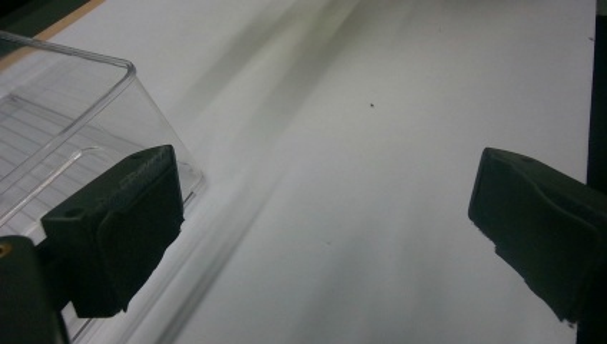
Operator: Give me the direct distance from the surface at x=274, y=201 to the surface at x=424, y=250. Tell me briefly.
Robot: 3.1 in or so.
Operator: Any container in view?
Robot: yes
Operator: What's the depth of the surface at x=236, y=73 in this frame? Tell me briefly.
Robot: Somewhere near 9.8 in.
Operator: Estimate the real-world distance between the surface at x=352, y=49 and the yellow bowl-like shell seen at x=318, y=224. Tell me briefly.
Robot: I can't answer that: there isn't a yellow bowl-like shell in the photo.
